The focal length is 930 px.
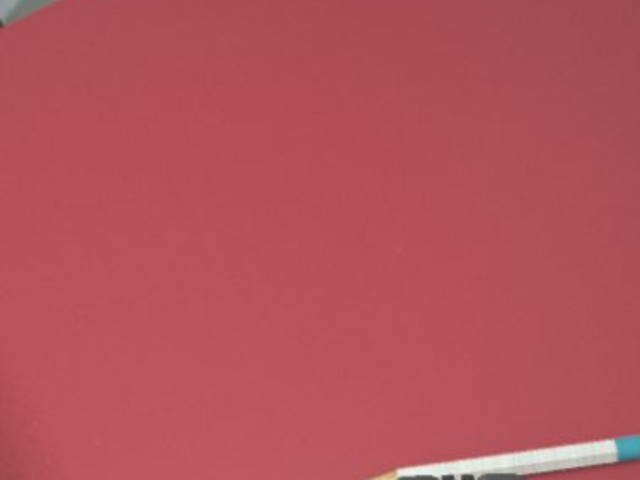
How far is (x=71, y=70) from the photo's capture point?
63.0 cm

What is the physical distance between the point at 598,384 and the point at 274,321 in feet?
0.551

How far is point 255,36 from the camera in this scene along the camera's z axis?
2.045 ft

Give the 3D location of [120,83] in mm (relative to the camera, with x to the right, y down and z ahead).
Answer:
(-129, -101, 615)

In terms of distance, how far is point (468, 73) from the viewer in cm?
57.6

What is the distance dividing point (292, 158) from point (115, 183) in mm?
107

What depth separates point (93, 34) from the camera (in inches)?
25.49

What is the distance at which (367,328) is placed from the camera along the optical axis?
1.580 ft

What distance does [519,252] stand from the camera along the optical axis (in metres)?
0.494

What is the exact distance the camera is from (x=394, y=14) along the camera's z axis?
0.616 metres

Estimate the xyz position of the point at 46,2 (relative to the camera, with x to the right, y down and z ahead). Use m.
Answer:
(-0.587, -0.511, 2.053)

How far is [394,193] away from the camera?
1.739 feet

